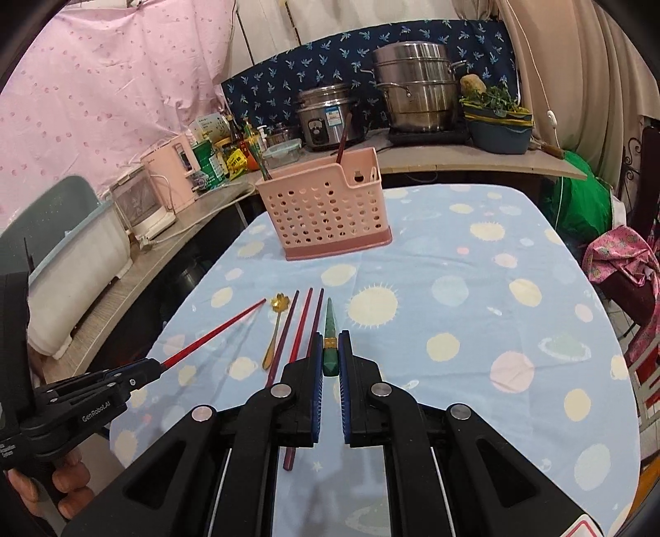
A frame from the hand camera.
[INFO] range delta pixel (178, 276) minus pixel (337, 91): -4.3 inches.
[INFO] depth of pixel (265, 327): 13.1 inches.
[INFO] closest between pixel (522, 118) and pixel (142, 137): Pixel (522, 118).
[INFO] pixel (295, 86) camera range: 38.7 inches.
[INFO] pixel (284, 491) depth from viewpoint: 6.5 inches.
